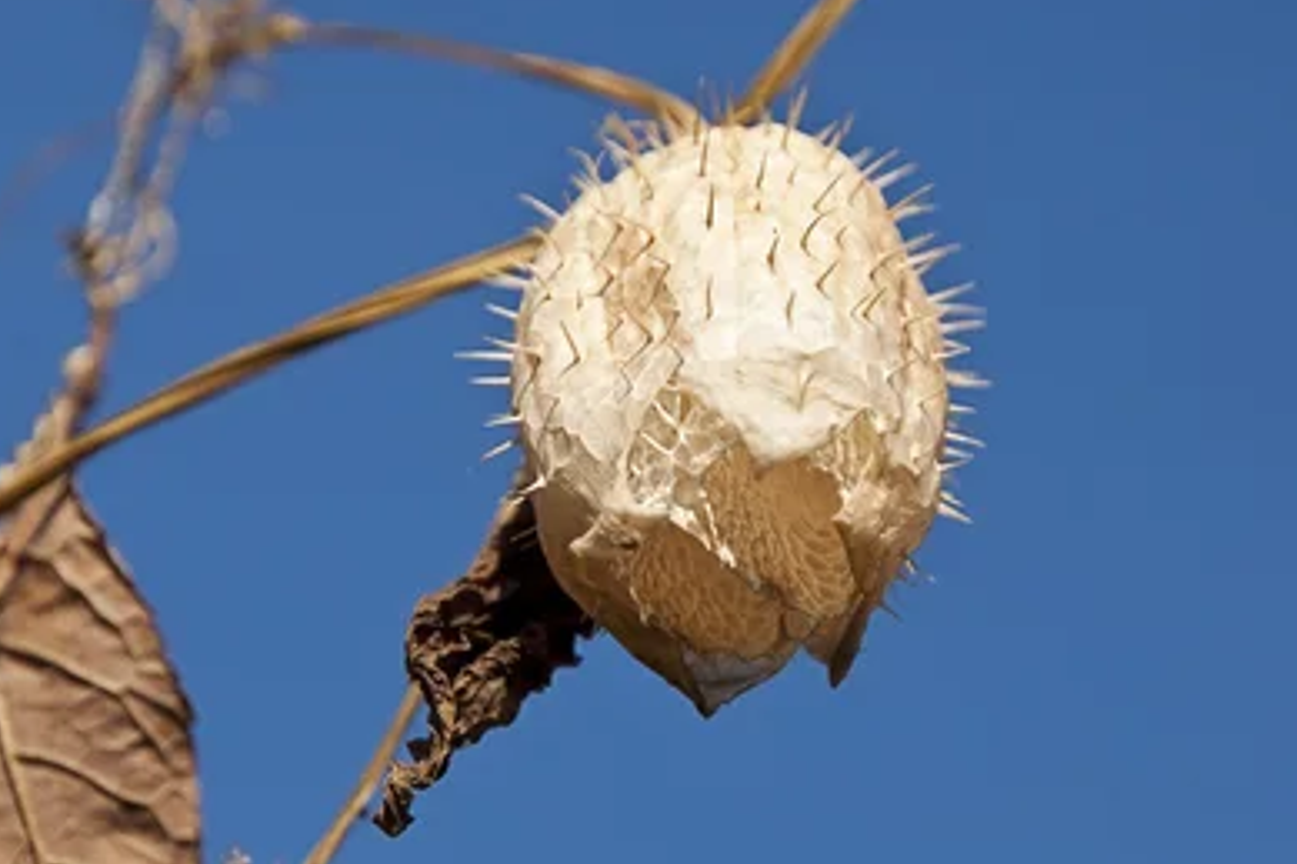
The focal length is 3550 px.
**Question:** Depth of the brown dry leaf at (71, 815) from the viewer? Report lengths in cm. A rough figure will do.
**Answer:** Its depth is about 33 cm.

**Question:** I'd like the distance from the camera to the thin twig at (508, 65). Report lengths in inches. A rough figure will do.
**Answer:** Estimated at 12 in.

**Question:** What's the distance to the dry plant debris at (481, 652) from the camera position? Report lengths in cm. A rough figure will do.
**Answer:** Its depth is about 29 cm.

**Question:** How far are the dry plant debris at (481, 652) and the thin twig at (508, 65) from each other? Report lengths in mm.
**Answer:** Roughly 55 mm in a straight line.

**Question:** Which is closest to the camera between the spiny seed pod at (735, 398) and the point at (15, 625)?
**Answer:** Should be the spiny seed pod at (735, 398).

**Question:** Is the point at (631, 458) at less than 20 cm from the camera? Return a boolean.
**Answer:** false

